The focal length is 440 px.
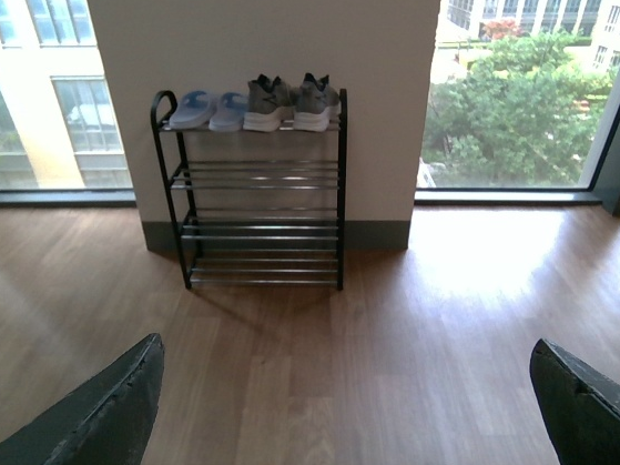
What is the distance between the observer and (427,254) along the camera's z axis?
59.48 inches

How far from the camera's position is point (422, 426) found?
0.921 meters

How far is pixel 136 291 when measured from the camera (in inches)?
52.57

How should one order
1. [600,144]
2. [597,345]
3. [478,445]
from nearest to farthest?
[478,445] < [597,345] < [600,144]

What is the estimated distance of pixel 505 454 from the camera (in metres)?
0.866

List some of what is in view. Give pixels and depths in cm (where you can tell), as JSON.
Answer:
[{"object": "slides", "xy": [189, 111], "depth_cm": 118.5}, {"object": "sneakers", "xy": [287, 104], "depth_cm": 118.1}, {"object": "white wall column", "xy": [268, 36]}]

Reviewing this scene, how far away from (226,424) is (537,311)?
91.1cm

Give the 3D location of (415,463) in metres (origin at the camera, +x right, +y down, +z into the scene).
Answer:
(0.209, 0.458, 0.852)

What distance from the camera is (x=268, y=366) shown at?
41.98 inches

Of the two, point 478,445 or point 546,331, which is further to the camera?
point 546,331

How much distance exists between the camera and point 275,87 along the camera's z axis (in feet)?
3.774

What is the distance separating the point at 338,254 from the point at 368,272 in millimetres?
121

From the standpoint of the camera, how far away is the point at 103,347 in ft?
3.694

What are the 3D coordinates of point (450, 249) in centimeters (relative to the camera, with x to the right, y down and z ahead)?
(49.5, 5.9, 154.8)

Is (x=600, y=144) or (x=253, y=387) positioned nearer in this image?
(x=253, y=387)

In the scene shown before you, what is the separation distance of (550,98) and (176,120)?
4.632 feet

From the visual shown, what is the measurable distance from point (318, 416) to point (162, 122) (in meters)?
0.855

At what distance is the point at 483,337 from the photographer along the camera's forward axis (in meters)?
1.157
